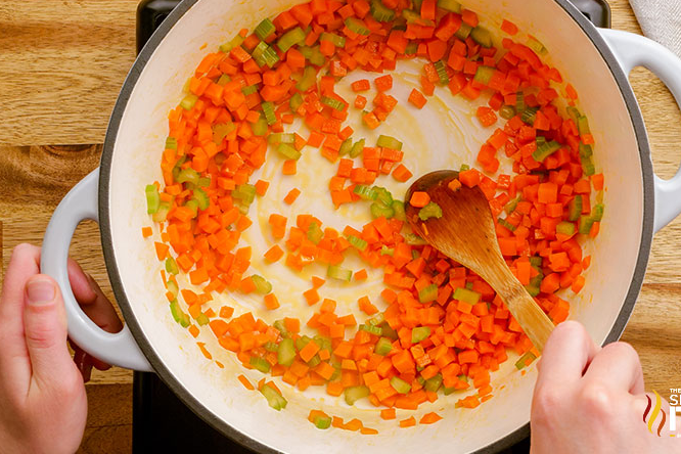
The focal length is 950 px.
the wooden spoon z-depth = 53.3 centimetres
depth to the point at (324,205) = 57.2 centimetres
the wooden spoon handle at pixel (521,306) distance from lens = 50.1 centimetres
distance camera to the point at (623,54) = 48.4 centimetres
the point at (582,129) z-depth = 54.7 centimetres
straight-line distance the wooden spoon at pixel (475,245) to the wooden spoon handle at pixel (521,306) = 4.9 centimetres
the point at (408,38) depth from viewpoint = 56.9 centimetres
